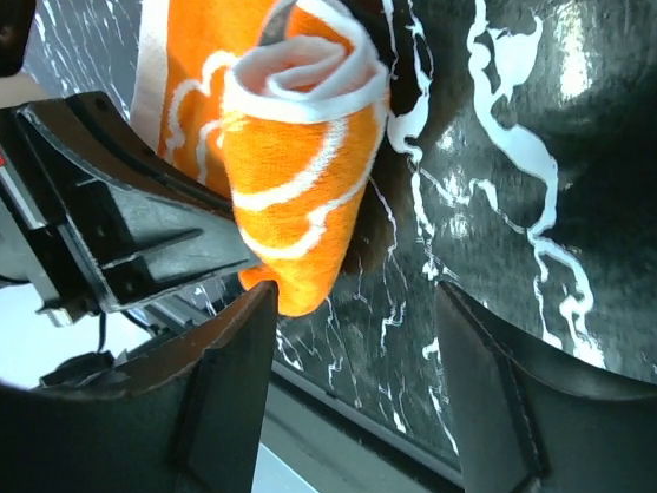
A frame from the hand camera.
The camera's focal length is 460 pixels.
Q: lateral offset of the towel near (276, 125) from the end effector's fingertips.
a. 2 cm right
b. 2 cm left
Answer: b.
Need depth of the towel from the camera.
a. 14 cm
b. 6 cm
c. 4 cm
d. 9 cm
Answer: a.
